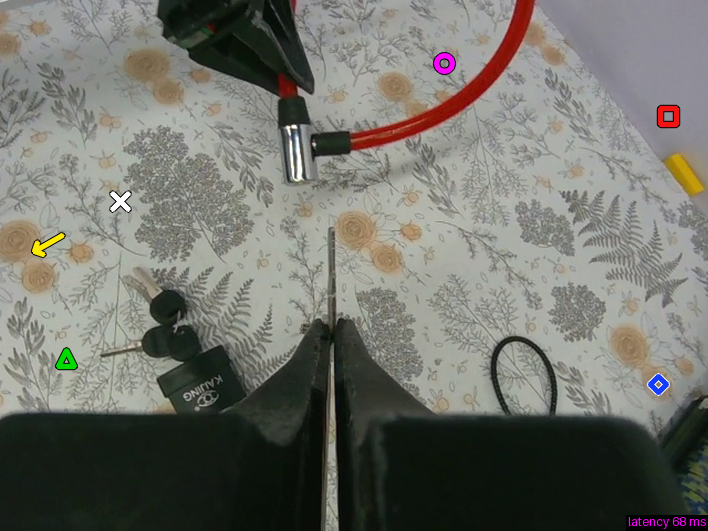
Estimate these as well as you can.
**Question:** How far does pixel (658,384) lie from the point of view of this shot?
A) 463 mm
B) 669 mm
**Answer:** A)

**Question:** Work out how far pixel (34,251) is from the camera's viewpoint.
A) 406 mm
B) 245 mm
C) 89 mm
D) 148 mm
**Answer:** A)

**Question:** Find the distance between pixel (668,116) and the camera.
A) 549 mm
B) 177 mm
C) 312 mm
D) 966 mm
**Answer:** A)

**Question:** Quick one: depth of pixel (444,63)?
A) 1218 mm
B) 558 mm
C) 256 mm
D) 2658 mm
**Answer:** B)

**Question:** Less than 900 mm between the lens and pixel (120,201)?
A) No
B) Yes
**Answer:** B)

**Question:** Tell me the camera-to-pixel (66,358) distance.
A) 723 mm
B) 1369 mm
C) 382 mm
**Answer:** C)

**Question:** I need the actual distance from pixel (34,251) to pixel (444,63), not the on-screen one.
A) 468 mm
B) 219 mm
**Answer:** A)

